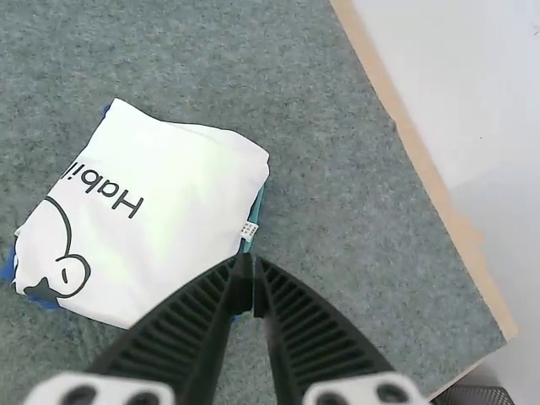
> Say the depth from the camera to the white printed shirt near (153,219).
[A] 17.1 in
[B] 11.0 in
B
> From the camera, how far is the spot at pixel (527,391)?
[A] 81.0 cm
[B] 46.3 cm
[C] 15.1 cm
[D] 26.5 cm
A
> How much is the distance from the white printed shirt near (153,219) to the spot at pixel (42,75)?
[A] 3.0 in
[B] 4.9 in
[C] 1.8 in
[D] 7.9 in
D
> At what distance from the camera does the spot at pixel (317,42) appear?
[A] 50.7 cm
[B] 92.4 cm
A
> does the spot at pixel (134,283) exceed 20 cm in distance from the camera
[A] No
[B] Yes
B
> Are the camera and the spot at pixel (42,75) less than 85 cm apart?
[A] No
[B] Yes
B
